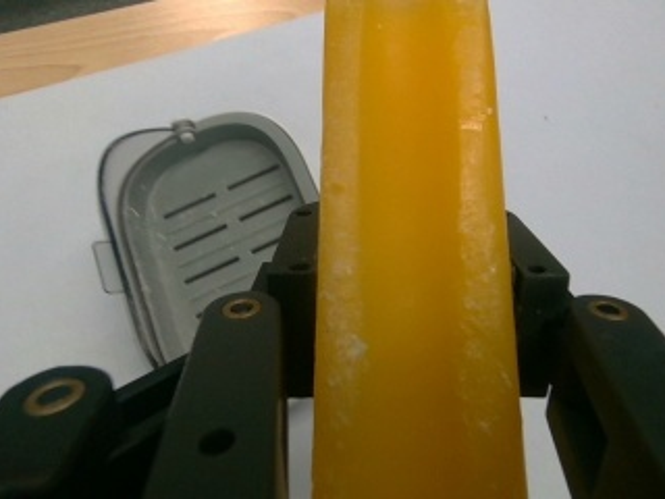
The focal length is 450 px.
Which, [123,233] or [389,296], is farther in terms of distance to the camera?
[123,233]

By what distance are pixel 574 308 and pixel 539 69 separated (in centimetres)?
27.6

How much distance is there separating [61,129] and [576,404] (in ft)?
0.891

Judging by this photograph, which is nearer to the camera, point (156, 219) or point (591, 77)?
point (156, 219)

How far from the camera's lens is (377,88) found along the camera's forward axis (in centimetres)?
8.1

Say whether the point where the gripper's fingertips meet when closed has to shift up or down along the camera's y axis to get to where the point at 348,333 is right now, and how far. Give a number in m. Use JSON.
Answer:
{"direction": "down", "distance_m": 0.018}

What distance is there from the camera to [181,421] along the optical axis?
0.057 m

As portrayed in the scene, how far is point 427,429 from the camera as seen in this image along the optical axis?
0.223 ft

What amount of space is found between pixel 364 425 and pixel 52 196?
0.229 m

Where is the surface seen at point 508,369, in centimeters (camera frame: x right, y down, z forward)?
(2.8, 1.9, 7.0)

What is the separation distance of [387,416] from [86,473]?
40 millimetres

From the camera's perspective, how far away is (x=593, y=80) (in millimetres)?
297

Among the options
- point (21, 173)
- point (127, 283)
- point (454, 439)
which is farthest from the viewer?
point (21, 173)

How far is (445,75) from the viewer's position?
8.1 centimetres

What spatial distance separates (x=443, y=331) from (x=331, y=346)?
1.8 centimetres

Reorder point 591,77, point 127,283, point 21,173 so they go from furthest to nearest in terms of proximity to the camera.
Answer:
point 591,77
point 21,173
point 127,283

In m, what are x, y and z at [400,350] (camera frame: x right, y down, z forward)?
(0.011, 0.016, 0.071)

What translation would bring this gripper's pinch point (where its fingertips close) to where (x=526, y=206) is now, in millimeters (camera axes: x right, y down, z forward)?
(102, -21, 152)

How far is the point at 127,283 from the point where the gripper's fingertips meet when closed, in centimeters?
13.3

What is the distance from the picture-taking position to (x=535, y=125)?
28.0 cm

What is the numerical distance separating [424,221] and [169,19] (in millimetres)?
297

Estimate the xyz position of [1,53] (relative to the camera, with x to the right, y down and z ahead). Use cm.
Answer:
(-19.6, -11.7, 28.4)

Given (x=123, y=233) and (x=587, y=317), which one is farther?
(x=123, y=233)

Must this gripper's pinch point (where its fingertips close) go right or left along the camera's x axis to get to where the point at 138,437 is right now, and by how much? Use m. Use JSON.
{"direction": "left", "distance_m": 0.042}

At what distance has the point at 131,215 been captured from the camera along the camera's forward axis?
0.672 ft

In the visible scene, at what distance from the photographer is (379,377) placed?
0.232 ft

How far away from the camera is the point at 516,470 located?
0.066 metres
